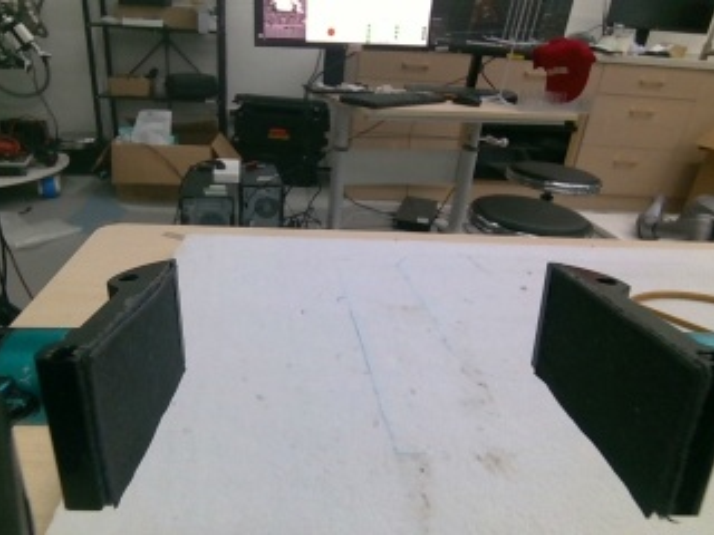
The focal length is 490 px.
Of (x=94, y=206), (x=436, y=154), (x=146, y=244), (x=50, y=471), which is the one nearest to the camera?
(x=50, y=471)

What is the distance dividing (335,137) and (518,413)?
170.0 centimetres

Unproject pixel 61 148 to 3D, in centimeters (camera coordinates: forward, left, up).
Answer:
(257.0, 166.3, 67.3)

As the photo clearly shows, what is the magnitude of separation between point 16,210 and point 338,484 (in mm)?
2470

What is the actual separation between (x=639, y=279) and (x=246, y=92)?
2883 mm

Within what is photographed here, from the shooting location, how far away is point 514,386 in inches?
10.82

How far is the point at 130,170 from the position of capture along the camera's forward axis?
7.560 feet

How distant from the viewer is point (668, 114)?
282.2 cm

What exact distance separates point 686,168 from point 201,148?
2.740m

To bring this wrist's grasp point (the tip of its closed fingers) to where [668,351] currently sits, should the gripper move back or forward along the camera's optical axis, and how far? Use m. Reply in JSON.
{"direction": "back", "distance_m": 0.041}

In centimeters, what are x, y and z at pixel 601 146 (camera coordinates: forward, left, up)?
(284.7, -136.5, 68.5)

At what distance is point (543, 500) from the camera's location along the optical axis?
206 mm

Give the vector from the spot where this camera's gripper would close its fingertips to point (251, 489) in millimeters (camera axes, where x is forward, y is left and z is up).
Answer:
(79, 42, -83)

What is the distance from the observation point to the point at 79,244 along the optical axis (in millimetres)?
1839

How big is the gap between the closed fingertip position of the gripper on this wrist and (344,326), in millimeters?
200

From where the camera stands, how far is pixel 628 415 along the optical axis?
82 mm

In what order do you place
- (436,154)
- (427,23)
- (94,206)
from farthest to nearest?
(94,206) → (436,154) → (427,23)

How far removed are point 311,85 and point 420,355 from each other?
1.600m

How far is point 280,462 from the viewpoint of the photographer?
20.7 centimetres

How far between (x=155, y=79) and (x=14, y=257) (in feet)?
4.973

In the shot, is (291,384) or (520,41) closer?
(291,384)

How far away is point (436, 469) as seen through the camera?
0.215 m

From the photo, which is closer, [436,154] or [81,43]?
[436,154]

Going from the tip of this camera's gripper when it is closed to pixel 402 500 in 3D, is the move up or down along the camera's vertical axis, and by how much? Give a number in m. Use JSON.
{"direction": "down", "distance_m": 0.087}

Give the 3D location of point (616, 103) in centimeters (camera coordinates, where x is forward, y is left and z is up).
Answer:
(275.1, -140.2, 89.2)

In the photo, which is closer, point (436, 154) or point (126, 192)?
point (436, 154)

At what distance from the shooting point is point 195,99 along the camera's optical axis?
2703 millimetres
